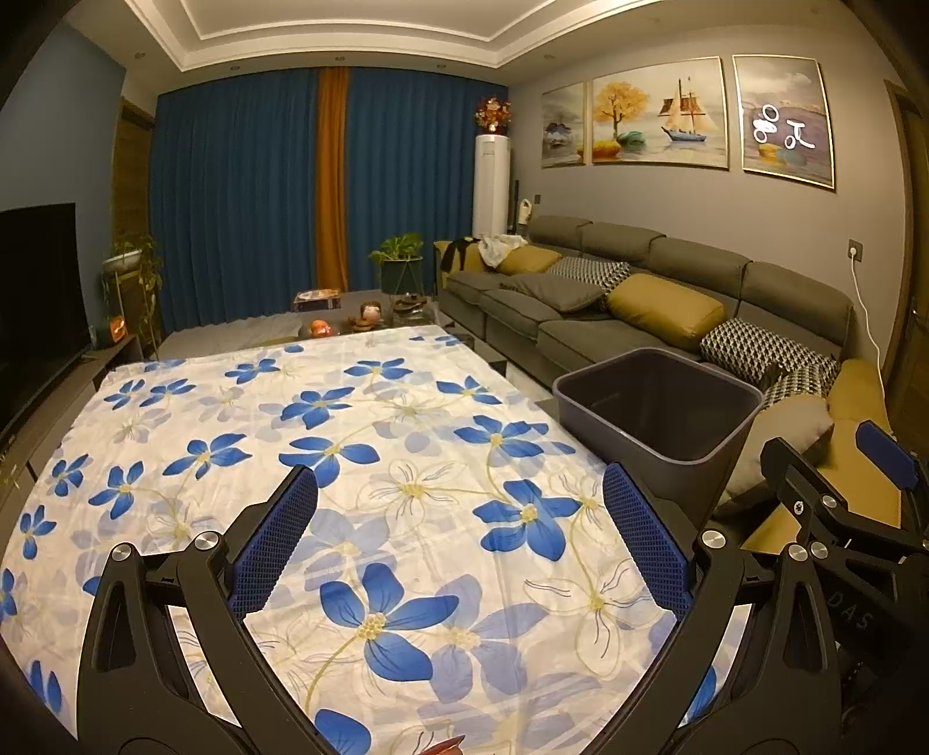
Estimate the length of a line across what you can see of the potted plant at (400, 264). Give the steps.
Actual size: about 19.0 cm
Opposite edges: (378, 265), (422, 264)
Size in the image = sqrt((422 - 378)^2 + (265 - 264)^2) = 44 px
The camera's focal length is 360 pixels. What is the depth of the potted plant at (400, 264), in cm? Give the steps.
Depth = focal length * actual size / size in the image = 360 * 19.0 / 44 = 155.5 cm
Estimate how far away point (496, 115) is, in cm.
286.7
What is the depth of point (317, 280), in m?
3.122
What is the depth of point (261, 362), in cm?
57.9
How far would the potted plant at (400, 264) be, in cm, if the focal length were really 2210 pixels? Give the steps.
Depth = focal length * actual size / size in the image = 2210 * 19.0 / 44 = 954.3 cm
